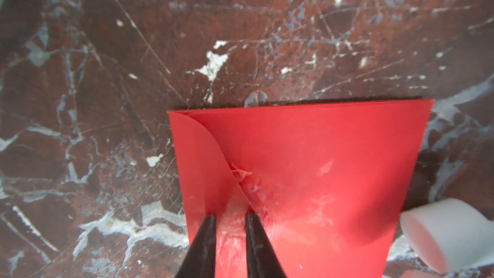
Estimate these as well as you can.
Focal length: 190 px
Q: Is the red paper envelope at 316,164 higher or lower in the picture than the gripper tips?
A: The red paper envelope at 316,164 is higher in the picture.
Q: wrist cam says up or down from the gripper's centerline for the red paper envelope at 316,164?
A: For the fingers to point right at the red paper envelope at 316,164, the wrist-cam view says move up.
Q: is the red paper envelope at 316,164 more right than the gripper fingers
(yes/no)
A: yes
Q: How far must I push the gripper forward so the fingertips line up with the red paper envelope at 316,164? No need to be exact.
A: Projected onto the approach axis, the distance from the fingertips to the red paper envelope at 316,164 comes to 6 mm.
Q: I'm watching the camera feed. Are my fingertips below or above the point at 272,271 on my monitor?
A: The fingertips appear above the point at 272,271 in the camera image.
